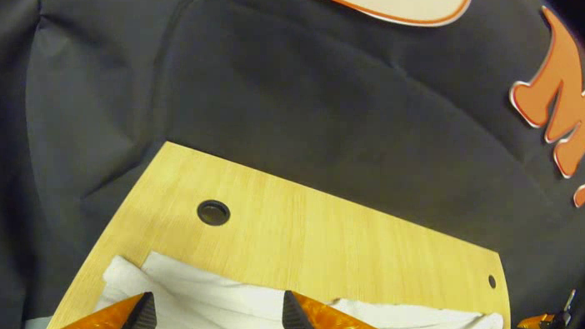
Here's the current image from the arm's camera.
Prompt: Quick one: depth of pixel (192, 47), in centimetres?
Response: 37.1

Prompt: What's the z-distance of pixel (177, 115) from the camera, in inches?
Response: 18.6

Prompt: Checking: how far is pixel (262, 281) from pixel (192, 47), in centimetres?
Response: 44.7

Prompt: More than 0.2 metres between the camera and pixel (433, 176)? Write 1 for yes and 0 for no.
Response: 1

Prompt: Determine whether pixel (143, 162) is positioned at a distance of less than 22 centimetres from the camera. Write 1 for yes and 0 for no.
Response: 0

